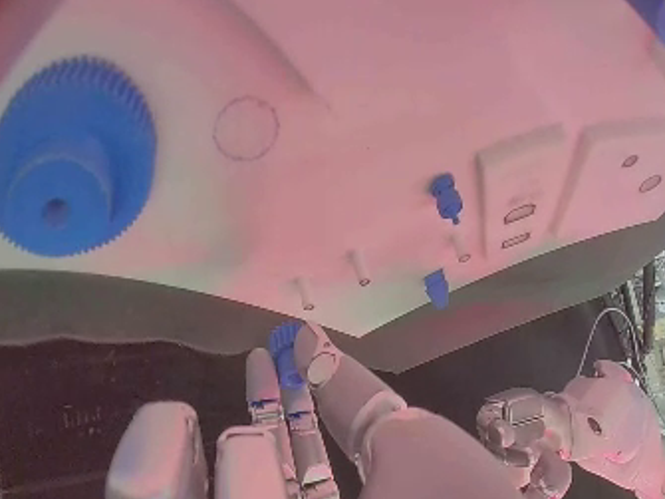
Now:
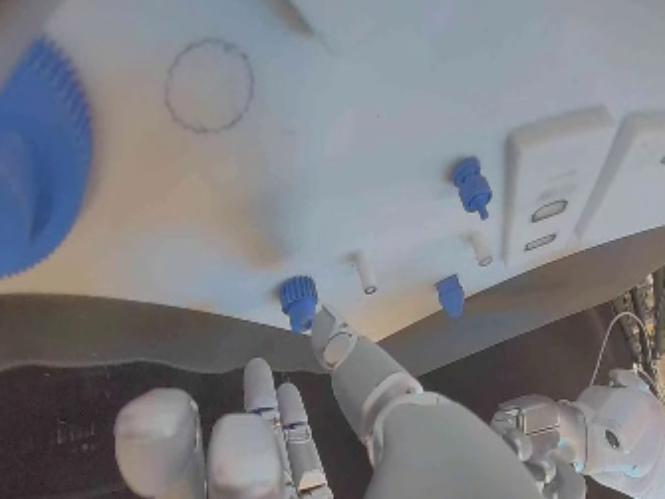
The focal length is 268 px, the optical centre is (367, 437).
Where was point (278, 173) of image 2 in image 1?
[292, 190]
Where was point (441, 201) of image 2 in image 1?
[422, 210]
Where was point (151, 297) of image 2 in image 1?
[180, 283]
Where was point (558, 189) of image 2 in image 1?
[526, 195]
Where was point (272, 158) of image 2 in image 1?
[288, 178]
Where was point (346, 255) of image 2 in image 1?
[343, 253]
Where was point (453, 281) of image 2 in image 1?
[439, 275]
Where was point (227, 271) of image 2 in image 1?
[245, 264]
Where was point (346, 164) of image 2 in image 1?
[344, 183]
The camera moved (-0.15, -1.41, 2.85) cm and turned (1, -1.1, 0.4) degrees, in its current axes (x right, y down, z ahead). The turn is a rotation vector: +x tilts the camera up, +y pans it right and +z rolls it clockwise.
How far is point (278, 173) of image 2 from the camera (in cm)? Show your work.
Same point in image 1: (292, 190)
Lens distortion: too large to triangulate
Depth ≈ 7.6 cm
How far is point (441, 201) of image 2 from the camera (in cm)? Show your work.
Same point in image 1: (422, 210)
Lens distortion: too large to triangulate
Depth ≈ 11.4 cm
